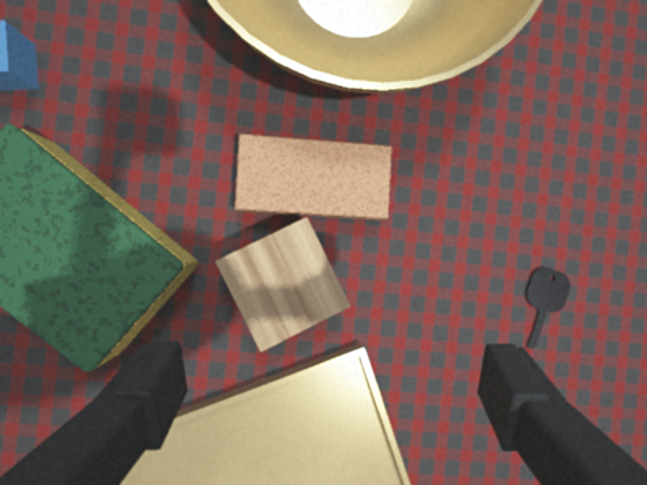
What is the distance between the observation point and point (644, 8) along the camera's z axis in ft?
0.928

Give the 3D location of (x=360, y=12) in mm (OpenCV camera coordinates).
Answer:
(23, -143, 266)

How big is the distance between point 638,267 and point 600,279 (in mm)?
29

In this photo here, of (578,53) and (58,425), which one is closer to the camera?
(58,425)

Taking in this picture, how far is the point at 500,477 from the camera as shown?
275 mm

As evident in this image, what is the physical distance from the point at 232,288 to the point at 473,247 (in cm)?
15.5

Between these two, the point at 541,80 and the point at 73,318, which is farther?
the point at 541,80

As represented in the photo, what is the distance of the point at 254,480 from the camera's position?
0.261m

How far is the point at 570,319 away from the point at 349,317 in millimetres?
149

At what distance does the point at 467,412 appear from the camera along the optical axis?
0.273 meters

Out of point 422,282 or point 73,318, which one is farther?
point 422,282

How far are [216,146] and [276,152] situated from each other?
0.044m

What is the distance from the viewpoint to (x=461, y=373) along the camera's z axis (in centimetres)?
27.3

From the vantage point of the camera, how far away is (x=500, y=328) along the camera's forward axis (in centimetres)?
27.5

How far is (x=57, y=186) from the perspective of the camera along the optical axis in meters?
0.220

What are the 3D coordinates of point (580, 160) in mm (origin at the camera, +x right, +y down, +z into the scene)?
(172, -55, 279)

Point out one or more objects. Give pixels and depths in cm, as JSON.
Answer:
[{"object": "box", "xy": [313, 178], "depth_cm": 24.6}, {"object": "key", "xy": [545, 297], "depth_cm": 27.4}, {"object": "sponge", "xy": [53, 247], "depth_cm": 22.0}, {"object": "block", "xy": [283, 283], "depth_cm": 22.8}]

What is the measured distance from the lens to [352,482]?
265 millimetres
